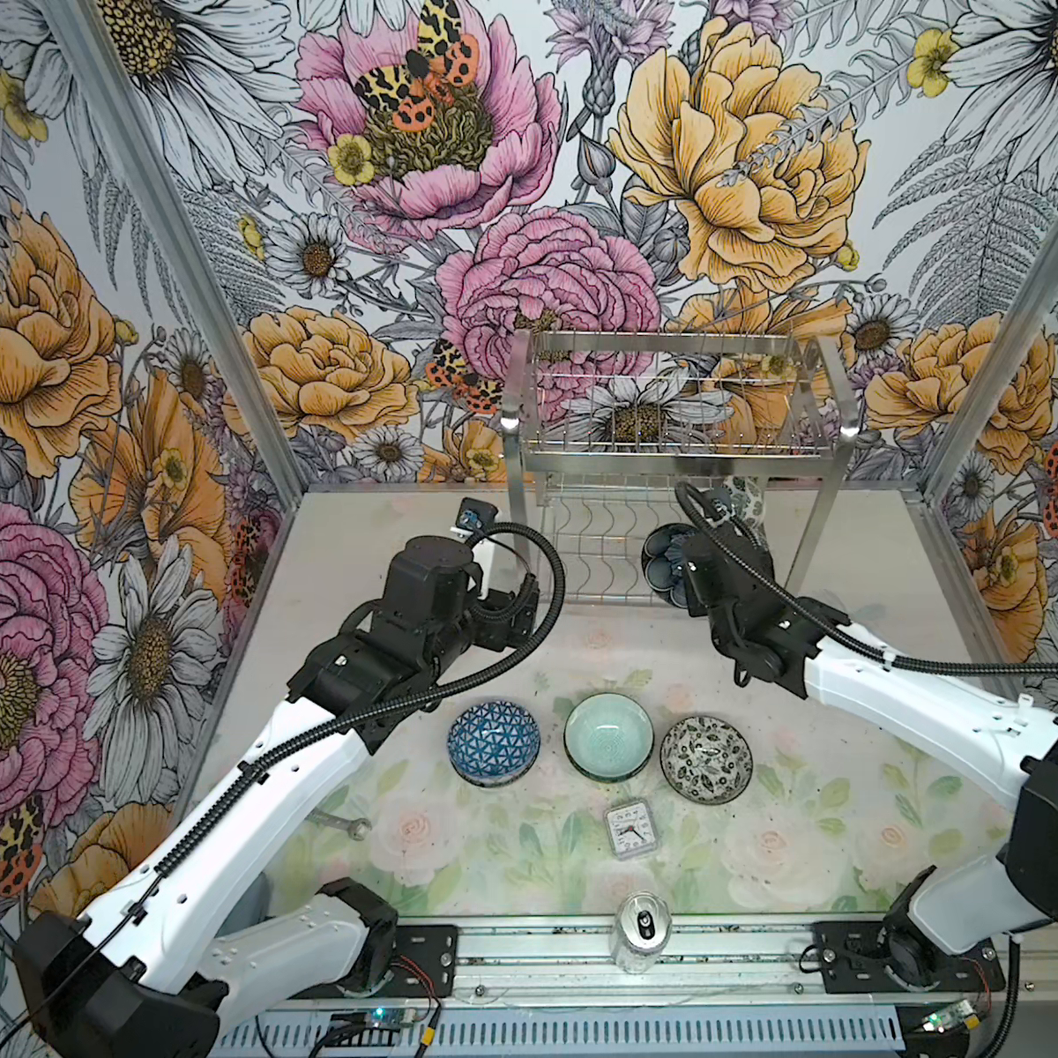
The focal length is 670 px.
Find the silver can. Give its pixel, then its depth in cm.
(644, 920), 65.5 cm
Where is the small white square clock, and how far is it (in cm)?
(632, 830), 82.6 cm
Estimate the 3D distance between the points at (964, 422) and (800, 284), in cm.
41.3
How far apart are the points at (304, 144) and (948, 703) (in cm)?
93.1
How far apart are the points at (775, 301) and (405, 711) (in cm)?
81.0
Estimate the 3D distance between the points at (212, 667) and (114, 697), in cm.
20.8
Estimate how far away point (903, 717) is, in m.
0.524
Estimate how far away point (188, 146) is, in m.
0.821
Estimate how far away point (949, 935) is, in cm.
62.3
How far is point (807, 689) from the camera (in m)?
0.589
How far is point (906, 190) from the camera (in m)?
0.883
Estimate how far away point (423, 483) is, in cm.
126.4
